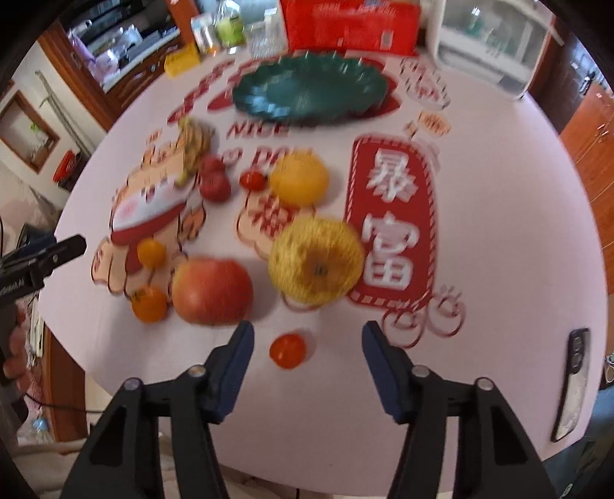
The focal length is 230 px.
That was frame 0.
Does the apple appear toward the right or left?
Left
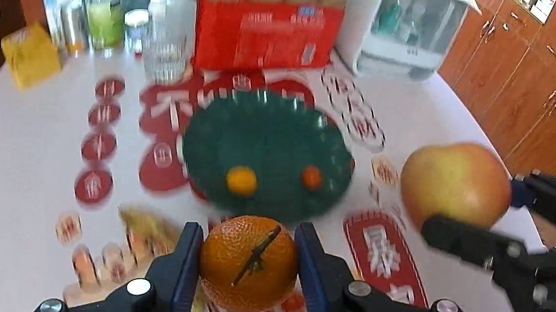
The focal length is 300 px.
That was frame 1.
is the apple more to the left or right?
Right
